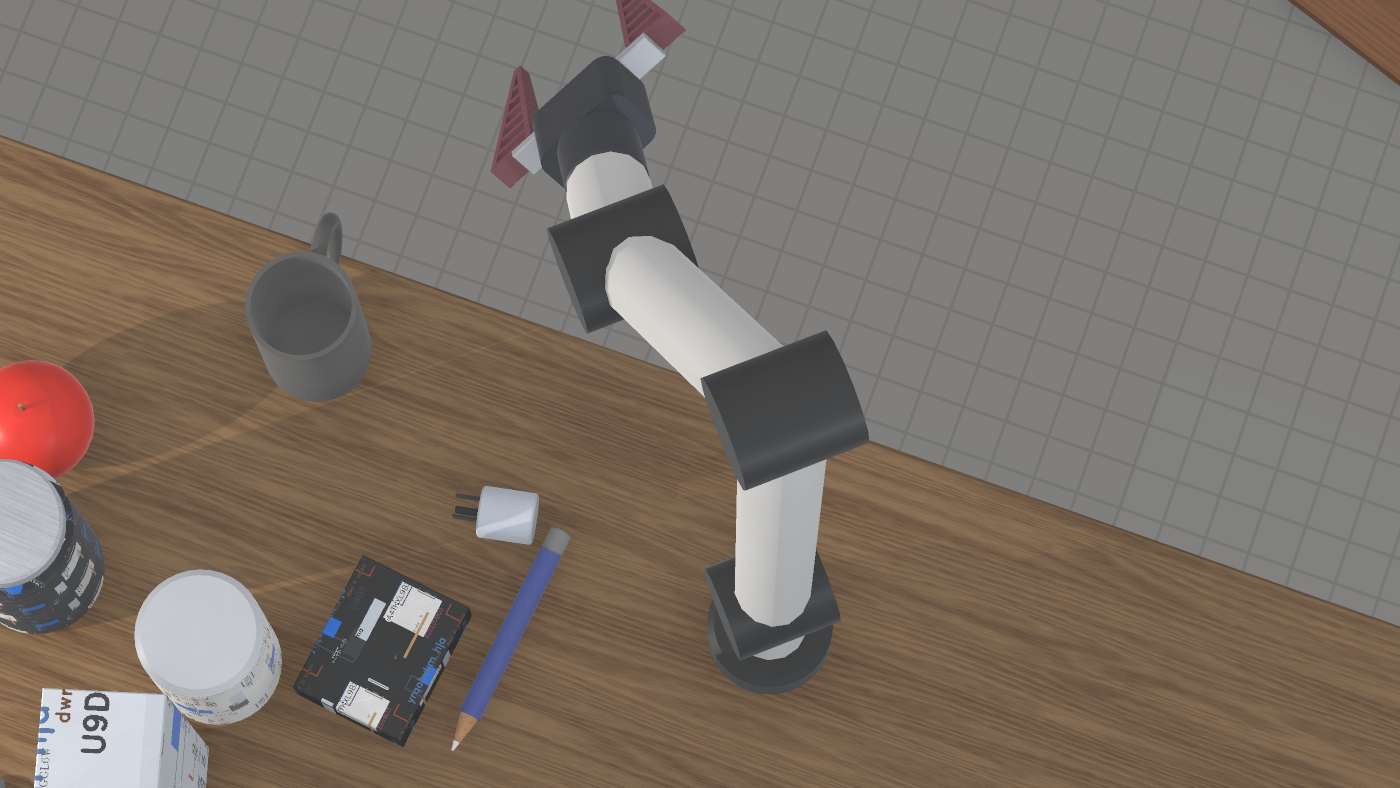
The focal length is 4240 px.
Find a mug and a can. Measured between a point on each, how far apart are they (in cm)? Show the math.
Mug: at (310, 319), depth ~ 256.5 cm
Can: at (208, 646), depth ~ 241.2 cm
Difference across the image ~ 19.4 cm
Depth difference = 256.5 - 241.2 = 15.3 cm
Total distance = sqrt(difference across the image**2 + depth difference**2) = sqrt(19.4**2 + 15.3**2) = 24.7 cm
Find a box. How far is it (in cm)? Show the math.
Position in the image: (382, 651)
Edges: (347, 719), (418, 582)
Size in the image = sqrt((418 - 347)**2 + (719 - 582)**2) = 154 px
Actual size ~ 9.1 cm
Distance = focal length * actual size / size in the image = 4240 * 9.1 / 154 = 250.5 cm
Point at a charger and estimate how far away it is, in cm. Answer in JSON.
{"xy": [502, 514], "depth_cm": 250.9}
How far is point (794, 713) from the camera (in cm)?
251.3
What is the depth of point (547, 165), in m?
2.19
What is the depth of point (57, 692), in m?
2.31
